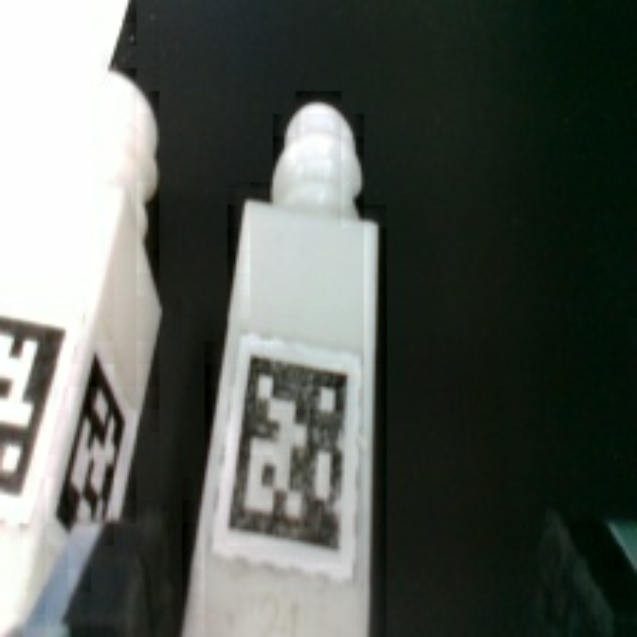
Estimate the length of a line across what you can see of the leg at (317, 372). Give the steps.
Real size ~ 2.8 cm
Opposite edges: (226, 370), (371, 374)
Size in pixels = sqrt((371 - 226)**2 + (374 - 370)**2) = 145 px
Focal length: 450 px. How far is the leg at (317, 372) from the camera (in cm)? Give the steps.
Depth = focal length * real size / size in pixels = 450 * 2.8 / 145 = 8.7 cm
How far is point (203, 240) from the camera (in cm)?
13.3
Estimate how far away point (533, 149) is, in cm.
15.2
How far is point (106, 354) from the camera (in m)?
0.095
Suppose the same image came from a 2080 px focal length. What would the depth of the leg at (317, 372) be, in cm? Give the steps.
Depth = focal length * real size / size in pixels = 2080 * 2.8 / 145 = 40.2 cm
